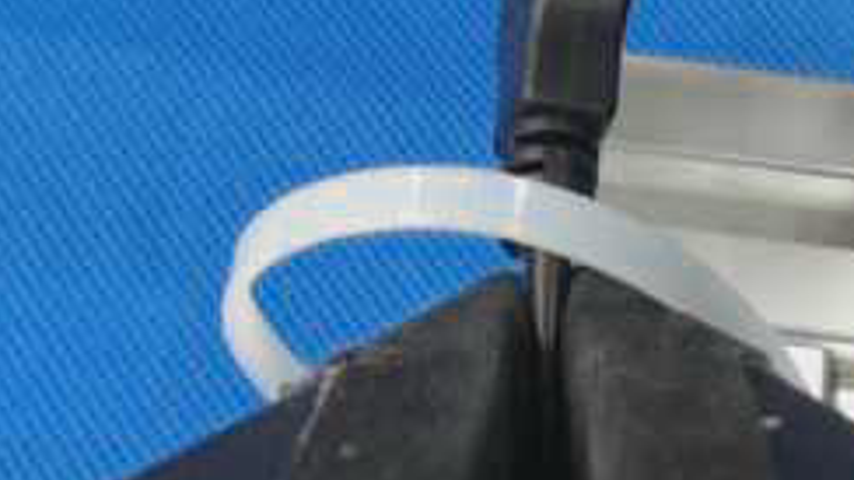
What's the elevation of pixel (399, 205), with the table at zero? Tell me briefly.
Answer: Pixel (399, 205) is 8.5 cm above the table.
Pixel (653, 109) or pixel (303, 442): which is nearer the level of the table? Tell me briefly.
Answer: Of pixel (653, 109) and pixel (303, 442), pixel (653, 109) is lower.
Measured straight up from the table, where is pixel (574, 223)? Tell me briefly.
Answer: Measured up from the table, pixel (574, 223) is at 8.7 cm.
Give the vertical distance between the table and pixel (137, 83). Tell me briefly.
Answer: Relative to the table, the height of pixel (137, 83) is 0.0 cm.
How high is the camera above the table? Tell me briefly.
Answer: The lens's height over the table is 21.4 cm.
